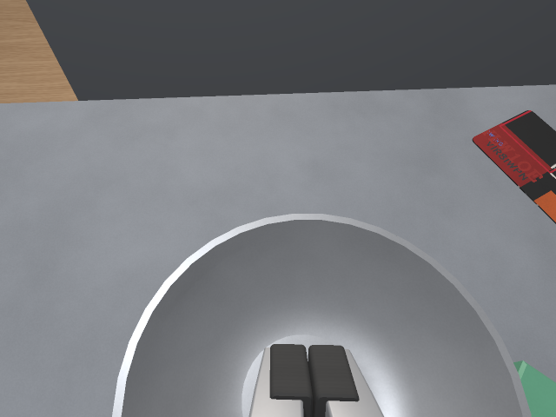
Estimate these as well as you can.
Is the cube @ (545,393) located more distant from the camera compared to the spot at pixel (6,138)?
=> nope
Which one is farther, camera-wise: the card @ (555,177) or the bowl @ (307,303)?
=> the card
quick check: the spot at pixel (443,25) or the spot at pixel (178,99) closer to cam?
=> the spot at pixel (178,99)
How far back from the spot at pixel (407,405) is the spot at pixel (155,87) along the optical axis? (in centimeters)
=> 49.0 cm
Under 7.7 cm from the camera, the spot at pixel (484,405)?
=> nope
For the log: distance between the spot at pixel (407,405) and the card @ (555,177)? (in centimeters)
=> 16.9 cm
